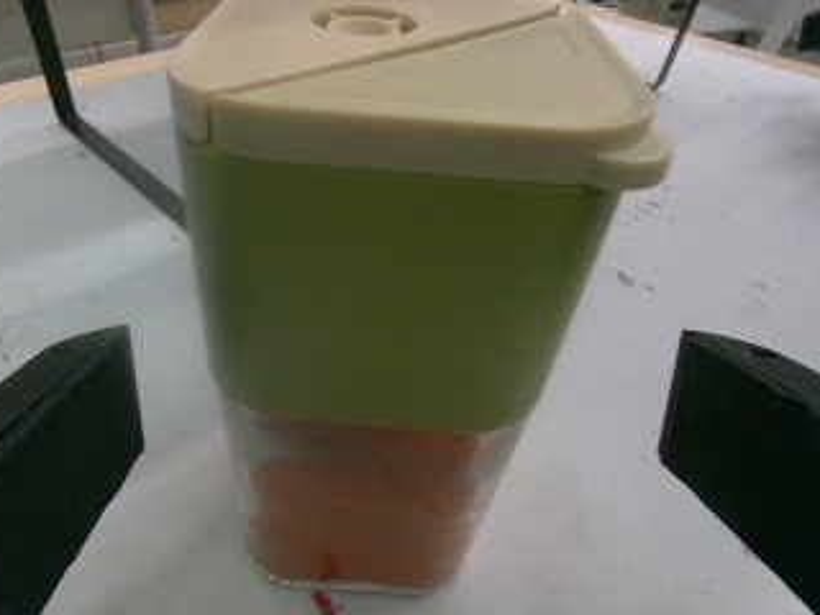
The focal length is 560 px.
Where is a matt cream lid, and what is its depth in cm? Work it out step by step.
Position in the image: (475, 88)
Endpoints: (170, 64), (655, 100)
Size in pixels = sqrt((655 - 170)^2 + (100 - 64)^2) = 486 px
Actual size: about 5.7 cm
Distance = focal length * actual size / size in pixels = 560 * 5.7 / 486 = 6.6 cm
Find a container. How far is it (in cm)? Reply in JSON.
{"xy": [418, 142], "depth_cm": 5.9}
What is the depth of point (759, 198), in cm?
30.3
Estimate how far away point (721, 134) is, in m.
0.362
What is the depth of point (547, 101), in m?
0.063
